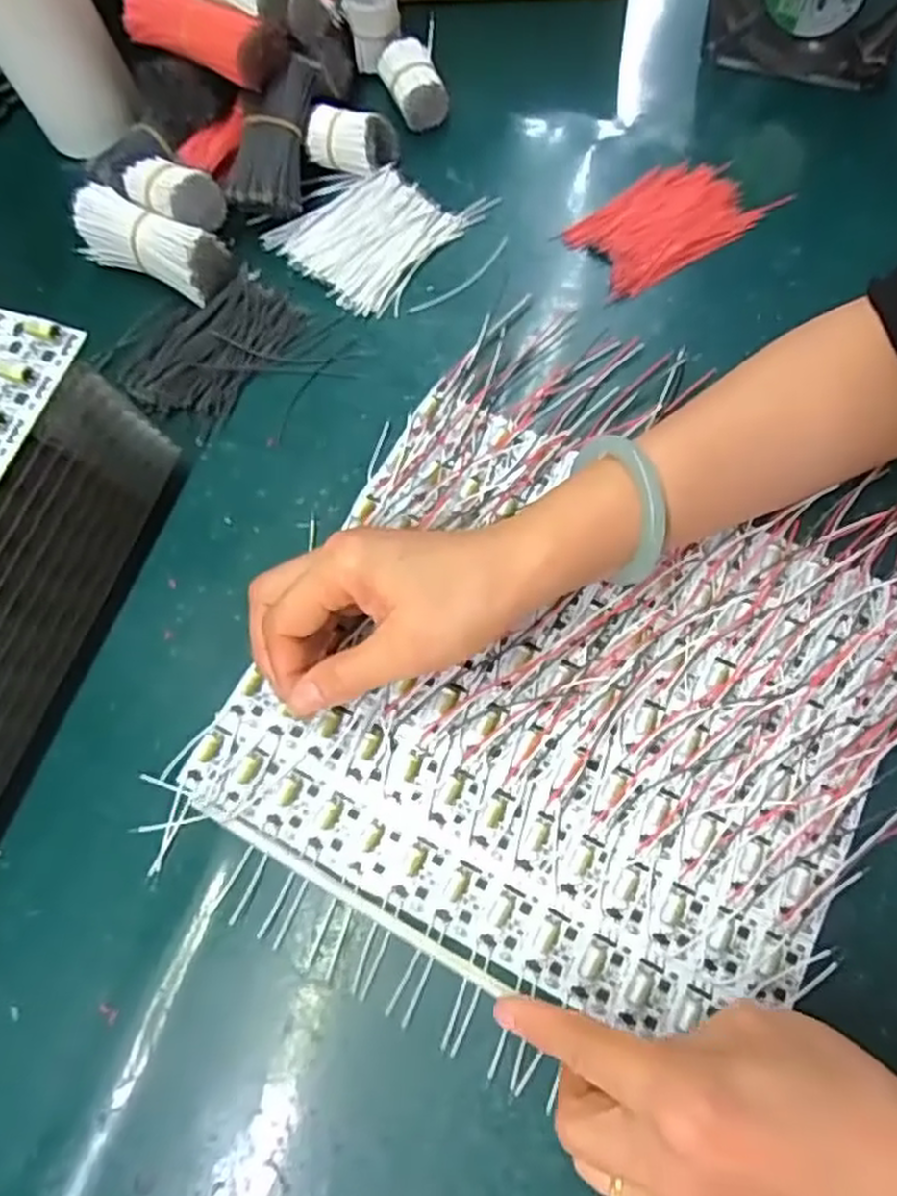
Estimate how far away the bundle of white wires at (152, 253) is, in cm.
42.0
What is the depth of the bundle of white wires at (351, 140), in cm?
44.7
